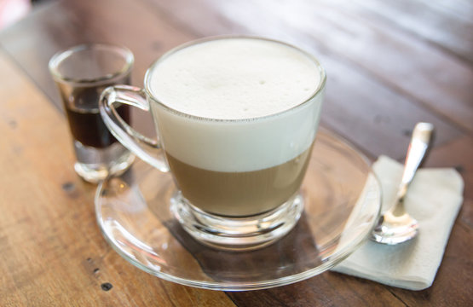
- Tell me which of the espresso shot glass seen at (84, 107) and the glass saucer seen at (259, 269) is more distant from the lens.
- The espresso shot glass is more distant.
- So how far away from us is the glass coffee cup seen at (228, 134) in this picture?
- Maybe 0.380 meters.
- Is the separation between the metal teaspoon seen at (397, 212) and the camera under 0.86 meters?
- Yes.
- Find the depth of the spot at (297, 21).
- Estimated at 0.637 meters.
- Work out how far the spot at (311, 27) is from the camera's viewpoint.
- Somewhere near 0.627 meters.
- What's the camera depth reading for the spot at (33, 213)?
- I'd say 0.442 meters.
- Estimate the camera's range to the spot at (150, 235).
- Its depth is about 0.424 meters.
